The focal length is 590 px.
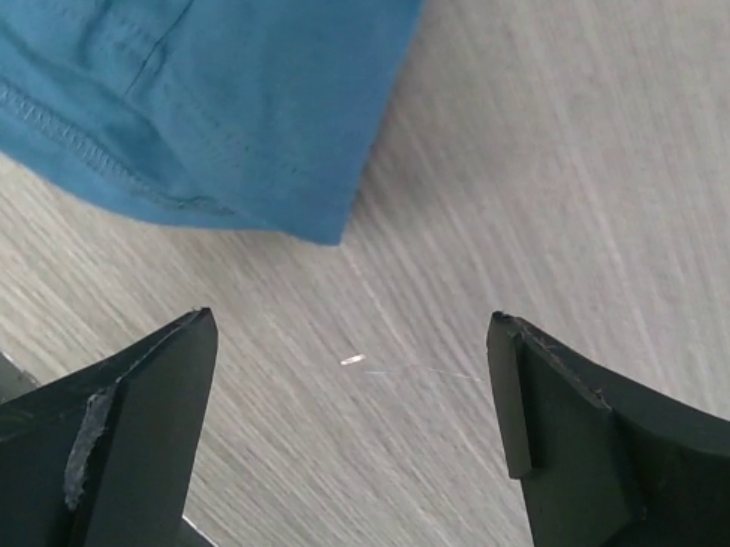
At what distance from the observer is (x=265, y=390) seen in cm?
22.0

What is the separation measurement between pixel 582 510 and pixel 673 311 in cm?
17.2

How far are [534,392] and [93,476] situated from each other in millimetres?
81

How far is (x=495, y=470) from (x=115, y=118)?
20.8cm

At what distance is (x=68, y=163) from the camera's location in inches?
6.50

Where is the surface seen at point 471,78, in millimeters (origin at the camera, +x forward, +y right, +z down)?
(179, 33, -60)

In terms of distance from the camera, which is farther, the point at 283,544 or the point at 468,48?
the point at 283,544

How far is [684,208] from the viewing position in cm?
21.5

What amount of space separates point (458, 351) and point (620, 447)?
148 mm

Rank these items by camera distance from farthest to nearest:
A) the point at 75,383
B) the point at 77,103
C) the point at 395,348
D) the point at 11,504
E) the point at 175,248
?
the point at 395,348
the point at 175,248
the point at 77,103
the point at 75,383
the point at 11,504

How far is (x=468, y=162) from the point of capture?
192mm

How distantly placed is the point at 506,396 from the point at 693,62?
0.133m

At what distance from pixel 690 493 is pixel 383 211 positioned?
0.142m

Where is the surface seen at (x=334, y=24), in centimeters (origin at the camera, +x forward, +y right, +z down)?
(15.3, -0.8, -6.6)

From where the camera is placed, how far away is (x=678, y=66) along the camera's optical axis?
189mm

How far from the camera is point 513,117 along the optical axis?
0.187 metres

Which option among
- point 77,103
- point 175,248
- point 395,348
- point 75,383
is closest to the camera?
point 75,383

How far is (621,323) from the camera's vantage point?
0.235 meters

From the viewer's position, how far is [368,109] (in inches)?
6.52

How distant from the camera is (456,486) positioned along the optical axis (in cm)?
26.2

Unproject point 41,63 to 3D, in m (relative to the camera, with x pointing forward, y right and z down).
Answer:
(0.153, -0.086, -0.056)

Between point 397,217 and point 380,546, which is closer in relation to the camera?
point 397,217

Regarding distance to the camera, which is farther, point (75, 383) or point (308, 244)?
point (308, 244)
